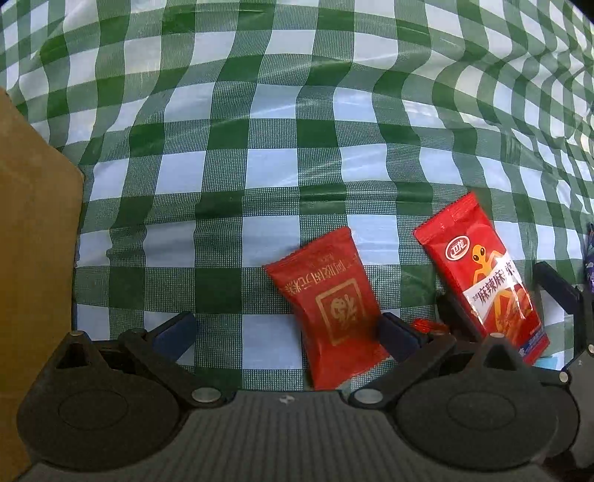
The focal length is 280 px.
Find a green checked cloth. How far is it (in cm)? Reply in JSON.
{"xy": [259, 148], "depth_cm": 16.8}
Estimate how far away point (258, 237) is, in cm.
15.3
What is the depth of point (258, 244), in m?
0.152
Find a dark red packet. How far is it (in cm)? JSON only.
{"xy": [327, 307], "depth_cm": 13.9}
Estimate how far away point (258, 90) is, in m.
0.164
